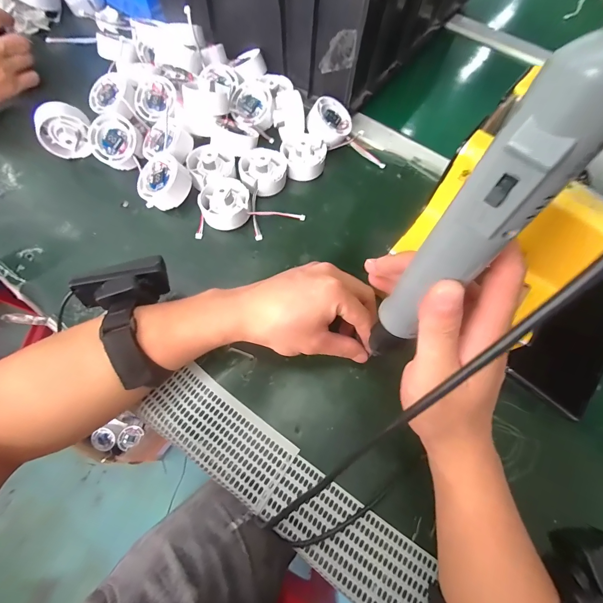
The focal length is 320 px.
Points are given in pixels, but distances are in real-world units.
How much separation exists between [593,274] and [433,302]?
0.074 metres

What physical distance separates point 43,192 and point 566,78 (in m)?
0.485

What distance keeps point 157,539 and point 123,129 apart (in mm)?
481

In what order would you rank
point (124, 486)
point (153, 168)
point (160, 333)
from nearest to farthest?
point (160, 333), point (153, 168), point (124, 486)

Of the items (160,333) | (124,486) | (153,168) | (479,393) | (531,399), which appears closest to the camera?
(479,393)

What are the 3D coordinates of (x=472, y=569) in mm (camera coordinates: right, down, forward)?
(100, 158, 186)

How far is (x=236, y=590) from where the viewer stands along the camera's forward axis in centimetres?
36.2

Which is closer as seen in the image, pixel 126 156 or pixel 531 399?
pixel 531 399

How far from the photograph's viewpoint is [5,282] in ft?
1.040

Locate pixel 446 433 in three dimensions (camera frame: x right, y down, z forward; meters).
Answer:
(0.085, 0.078, 0.186)

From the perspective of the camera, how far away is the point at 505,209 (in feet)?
0.407

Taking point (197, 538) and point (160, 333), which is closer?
point (160, 333)

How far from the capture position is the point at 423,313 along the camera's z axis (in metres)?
0.174

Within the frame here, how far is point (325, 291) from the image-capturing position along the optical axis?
24.0 centimetres

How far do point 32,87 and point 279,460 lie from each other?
57.2cm

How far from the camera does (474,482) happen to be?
0.615 ft

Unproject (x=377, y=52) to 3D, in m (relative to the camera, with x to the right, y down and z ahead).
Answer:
(0.097, -0.320, 0.407)

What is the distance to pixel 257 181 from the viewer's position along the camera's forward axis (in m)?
0.363

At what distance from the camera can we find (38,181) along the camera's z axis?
1.279ft

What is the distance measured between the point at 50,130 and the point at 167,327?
0.305 m

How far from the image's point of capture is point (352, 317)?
0.842 ft

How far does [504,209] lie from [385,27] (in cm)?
39.1

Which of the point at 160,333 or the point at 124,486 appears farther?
the point at 124,486
